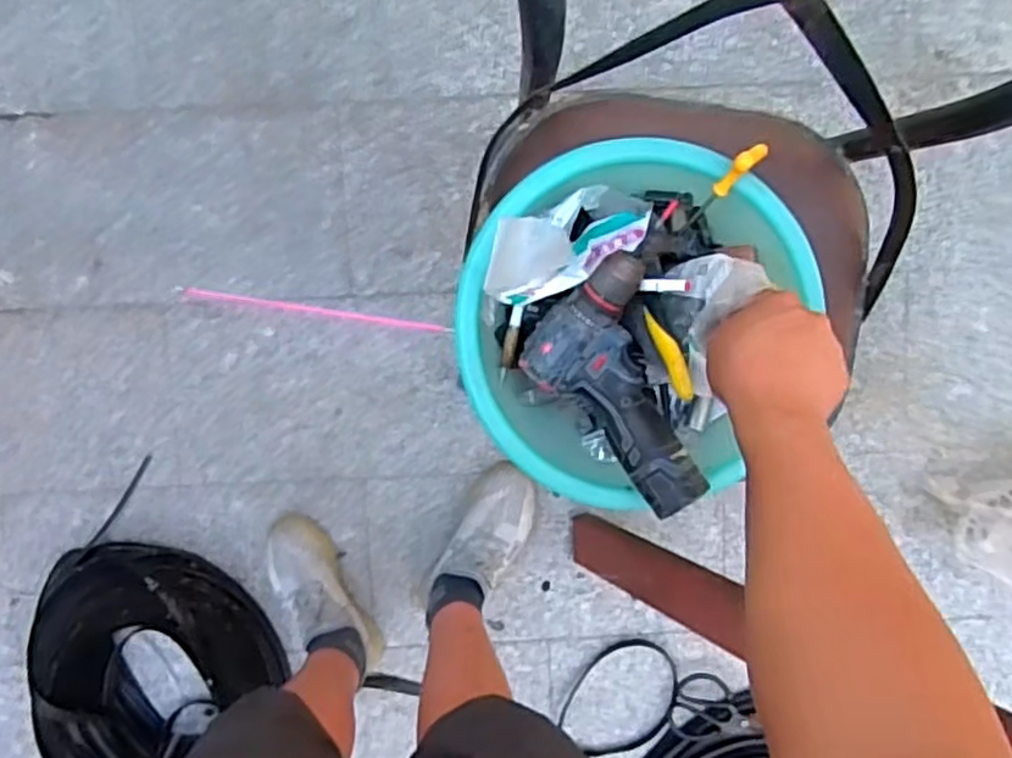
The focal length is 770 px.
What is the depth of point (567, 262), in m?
0.644
